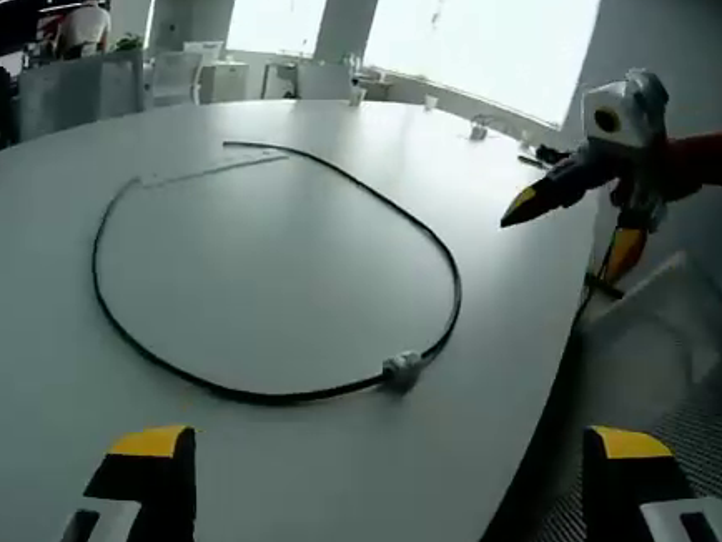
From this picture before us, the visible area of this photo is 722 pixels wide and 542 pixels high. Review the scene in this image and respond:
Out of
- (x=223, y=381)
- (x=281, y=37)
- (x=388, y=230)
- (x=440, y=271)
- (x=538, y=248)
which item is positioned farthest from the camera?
(x=281, y=37)

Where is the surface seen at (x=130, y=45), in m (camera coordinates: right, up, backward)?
(-2.433, 2.311, -2.491)

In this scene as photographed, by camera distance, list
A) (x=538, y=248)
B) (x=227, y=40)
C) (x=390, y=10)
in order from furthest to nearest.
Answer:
1. (x=227, y=40)
2. (x=390, y=10)
3. (x=538, y=248)

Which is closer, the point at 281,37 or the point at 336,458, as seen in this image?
the point at 336,458

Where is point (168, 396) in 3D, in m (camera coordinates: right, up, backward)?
(-0.137, -0.087, -0.210)

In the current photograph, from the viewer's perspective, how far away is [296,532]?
0.16 m

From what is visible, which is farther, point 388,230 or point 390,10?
point 390,10

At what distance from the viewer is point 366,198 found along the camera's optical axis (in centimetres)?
55.6

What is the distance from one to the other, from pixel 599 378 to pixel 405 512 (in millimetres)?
248

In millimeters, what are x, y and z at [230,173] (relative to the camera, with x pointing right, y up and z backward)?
(-218, 161, -542)

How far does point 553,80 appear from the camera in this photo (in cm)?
199.2

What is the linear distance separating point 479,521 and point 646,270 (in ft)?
8.48

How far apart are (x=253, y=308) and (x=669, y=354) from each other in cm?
38.3

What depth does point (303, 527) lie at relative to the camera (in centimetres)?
16.0

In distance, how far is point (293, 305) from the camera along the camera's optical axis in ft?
1.05

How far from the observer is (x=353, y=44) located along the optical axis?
2.94 m

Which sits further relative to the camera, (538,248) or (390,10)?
(390,10)

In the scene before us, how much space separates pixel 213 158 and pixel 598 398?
2.239ft

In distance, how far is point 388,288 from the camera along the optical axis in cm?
36.7

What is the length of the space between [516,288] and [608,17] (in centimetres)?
250.4

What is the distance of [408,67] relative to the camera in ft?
8.91

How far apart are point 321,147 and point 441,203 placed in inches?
12.63

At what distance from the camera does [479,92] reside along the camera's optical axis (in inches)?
94.77
